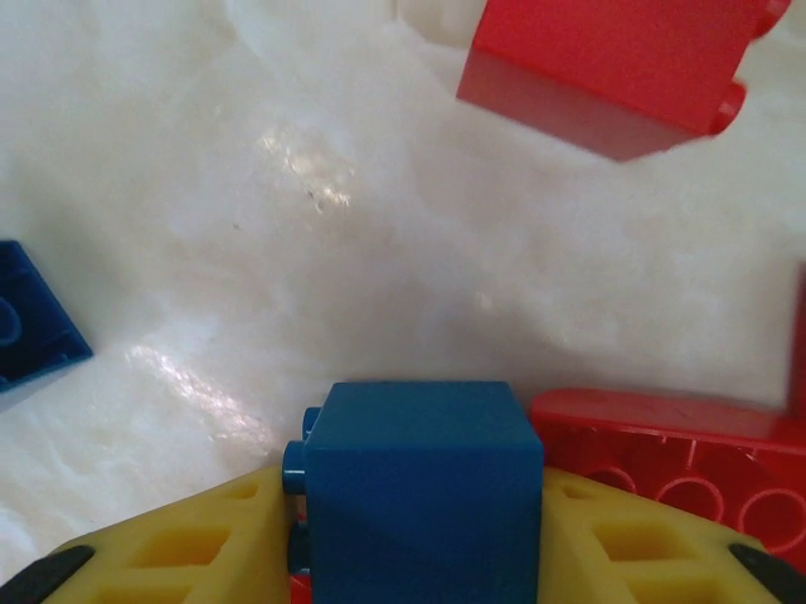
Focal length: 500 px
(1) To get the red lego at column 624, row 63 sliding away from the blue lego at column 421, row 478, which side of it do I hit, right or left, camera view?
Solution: left
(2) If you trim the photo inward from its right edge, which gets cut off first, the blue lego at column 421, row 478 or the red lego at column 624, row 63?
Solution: the red lego
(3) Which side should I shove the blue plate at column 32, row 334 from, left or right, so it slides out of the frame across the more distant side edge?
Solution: left
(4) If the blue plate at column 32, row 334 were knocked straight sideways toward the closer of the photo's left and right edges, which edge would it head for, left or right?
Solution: left
